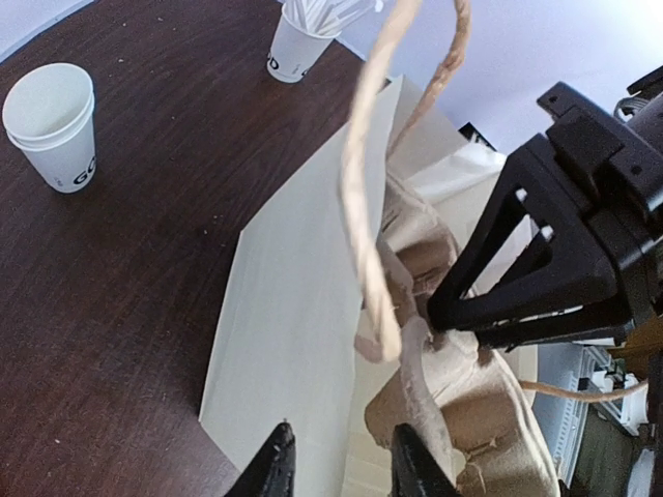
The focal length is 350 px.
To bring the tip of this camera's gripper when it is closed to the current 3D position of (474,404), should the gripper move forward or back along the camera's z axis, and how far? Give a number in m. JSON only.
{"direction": "forward", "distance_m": 0.066}

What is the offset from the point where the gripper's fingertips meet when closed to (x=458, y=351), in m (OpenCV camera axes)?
(0.050, -0.013, 0.049)

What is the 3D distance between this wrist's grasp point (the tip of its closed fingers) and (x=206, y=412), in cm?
26.1

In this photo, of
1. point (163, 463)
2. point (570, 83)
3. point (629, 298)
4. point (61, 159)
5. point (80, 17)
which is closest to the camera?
point (629, 298)

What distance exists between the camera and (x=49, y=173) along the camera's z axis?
0.829ft

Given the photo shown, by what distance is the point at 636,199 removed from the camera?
0.072m

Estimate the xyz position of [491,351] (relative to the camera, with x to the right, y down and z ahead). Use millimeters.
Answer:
(77, 47, 163)

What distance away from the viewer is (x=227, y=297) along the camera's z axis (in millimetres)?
345

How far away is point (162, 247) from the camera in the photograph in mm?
342

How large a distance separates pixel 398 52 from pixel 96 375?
70.6cm

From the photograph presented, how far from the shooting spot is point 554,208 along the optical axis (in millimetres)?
99

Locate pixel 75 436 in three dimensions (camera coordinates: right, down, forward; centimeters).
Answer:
(-26.2, 17.5, 24.4)

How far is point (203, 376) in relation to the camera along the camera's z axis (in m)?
0.326

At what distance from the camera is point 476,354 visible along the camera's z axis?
152 mm

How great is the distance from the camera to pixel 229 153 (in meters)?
0.409

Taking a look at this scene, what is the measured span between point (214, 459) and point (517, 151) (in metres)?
0.368

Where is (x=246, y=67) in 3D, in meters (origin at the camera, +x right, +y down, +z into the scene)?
(-0.143, -0.287, 0.458)

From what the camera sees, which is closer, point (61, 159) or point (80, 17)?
point (61, 159)

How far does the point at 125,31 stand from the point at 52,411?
51.6 centimetres

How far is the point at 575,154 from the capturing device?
88 millimetres

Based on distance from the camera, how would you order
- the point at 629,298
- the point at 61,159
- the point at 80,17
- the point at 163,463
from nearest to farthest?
the point at 629,298, the point at 61,159, the point at 163,463, the point at 80,17

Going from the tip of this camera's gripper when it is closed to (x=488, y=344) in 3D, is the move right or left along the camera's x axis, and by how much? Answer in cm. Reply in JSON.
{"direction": "right", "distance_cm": 6.9}

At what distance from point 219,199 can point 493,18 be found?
538 millimetres

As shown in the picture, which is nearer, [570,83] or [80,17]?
[80,17]

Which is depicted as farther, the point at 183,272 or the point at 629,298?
the point at 183,272

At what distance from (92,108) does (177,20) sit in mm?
317

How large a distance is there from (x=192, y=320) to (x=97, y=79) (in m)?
0.350
